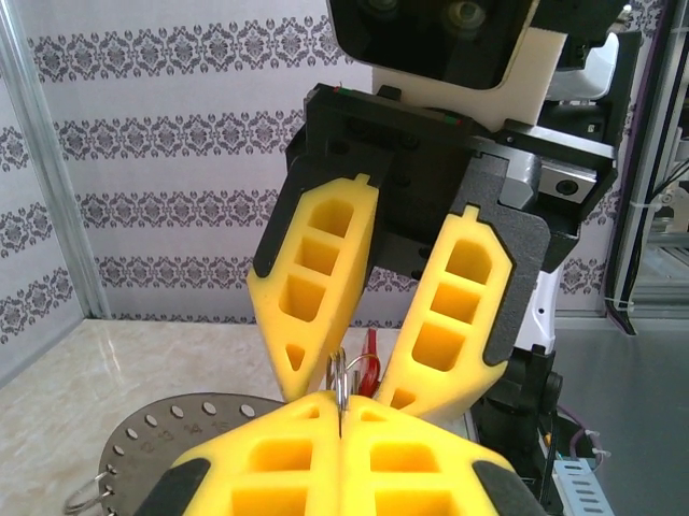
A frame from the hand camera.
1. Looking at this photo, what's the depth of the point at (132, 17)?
About 26.4 in from the camera.
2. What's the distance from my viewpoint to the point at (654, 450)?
Estimated at 19.2 in.
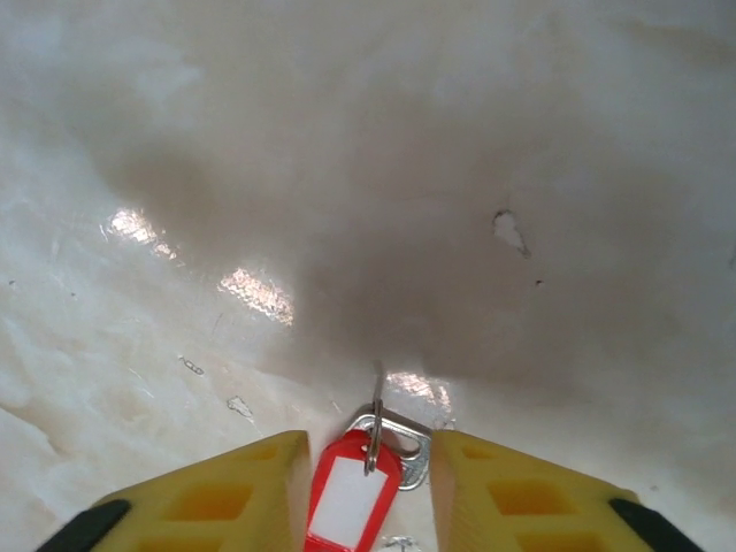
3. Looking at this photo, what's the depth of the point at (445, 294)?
About 4.1 in from the camera.
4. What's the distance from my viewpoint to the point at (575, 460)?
Estimated at 4.5 in.
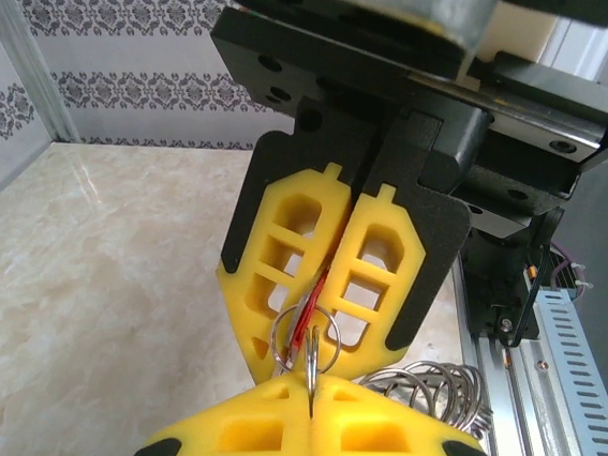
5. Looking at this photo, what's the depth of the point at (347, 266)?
About 4.1 in from the camera.
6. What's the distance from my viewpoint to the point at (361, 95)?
Estimated at 4.1 in.
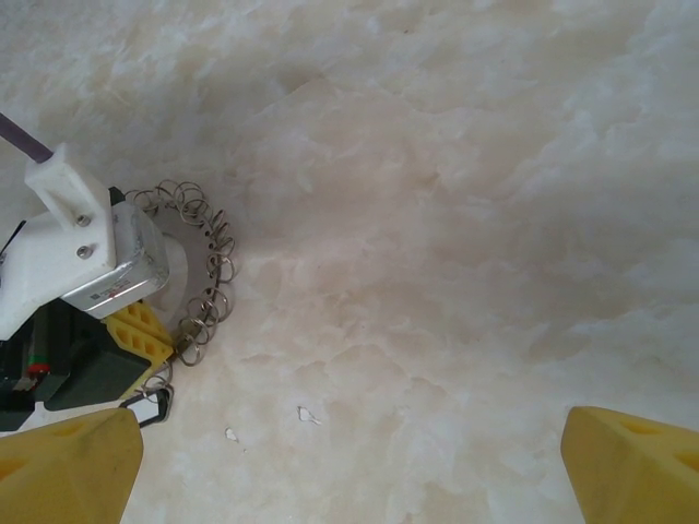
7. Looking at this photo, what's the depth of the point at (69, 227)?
About 7.4 in from the camera.
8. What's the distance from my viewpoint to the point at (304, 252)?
Estimated at 10.9 in.
